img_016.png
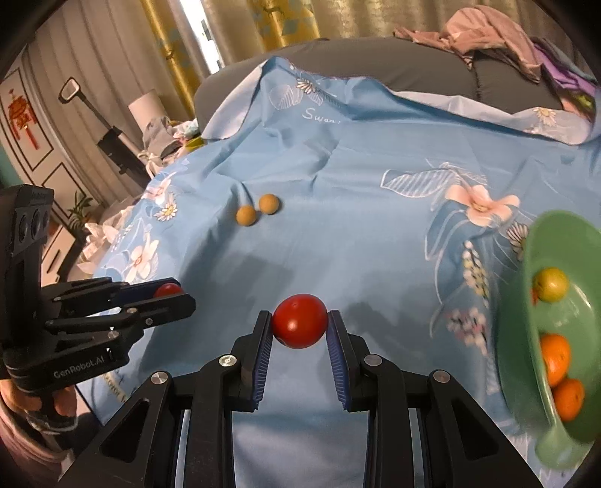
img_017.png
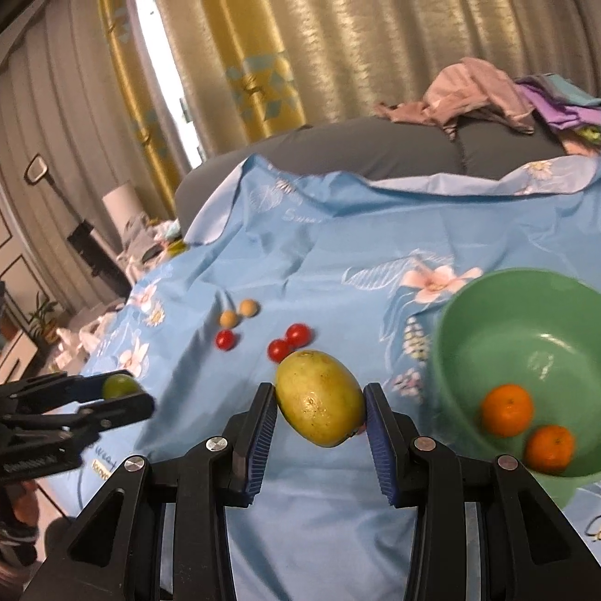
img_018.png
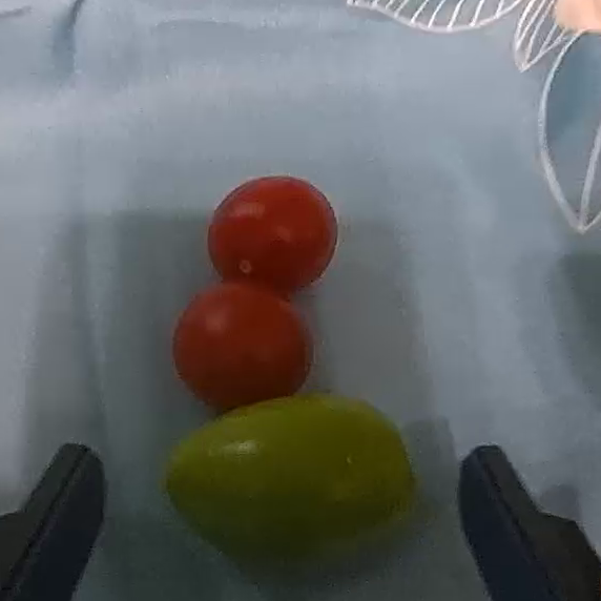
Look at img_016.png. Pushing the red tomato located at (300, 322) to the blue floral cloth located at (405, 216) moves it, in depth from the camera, farther
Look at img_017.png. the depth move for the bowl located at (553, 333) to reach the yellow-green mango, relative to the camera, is closer
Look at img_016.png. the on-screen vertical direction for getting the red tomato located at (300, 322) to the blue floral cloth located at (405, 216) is up
